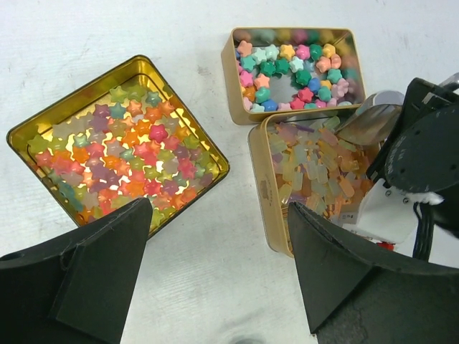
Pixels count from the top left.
Give the straight-line distance between the gold tin at (259, 36) and the tool tip.
12.6 inches

